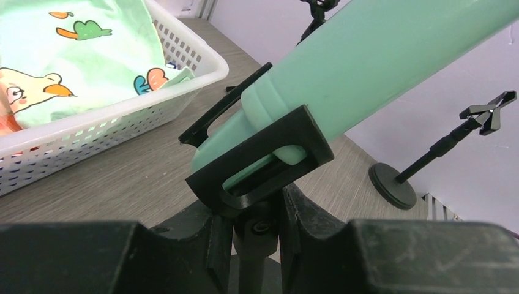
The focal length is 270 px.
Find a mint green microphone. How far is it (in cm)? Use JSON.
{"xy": [388, 41], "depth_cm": 7.1}
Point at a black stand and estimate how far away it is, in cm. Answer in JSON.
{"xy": [390, 182], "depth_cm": 52.7}
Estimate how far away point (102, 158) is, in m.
0.29
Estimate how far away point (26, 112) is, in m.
0.21
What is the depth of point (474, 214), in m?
0.57
